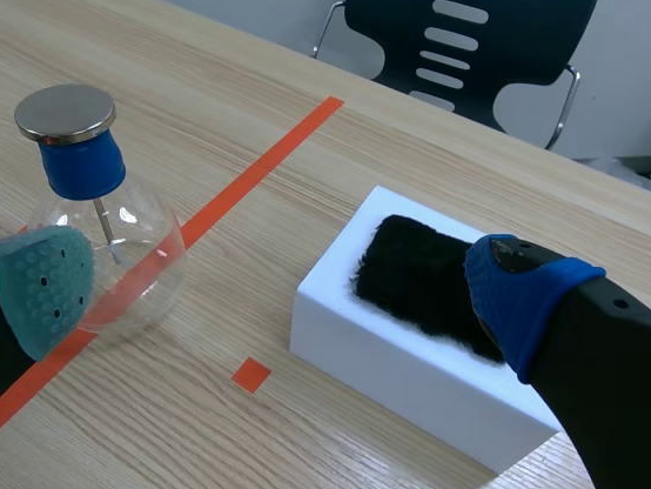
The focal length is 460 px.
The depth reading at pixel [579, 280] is 8 centimetres.
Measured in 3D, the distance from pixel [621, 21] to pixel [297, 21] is 98 centimetres.
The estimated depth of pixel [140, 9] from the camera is 62 centimetres.
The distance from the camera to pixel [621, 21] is 132 centimetres.
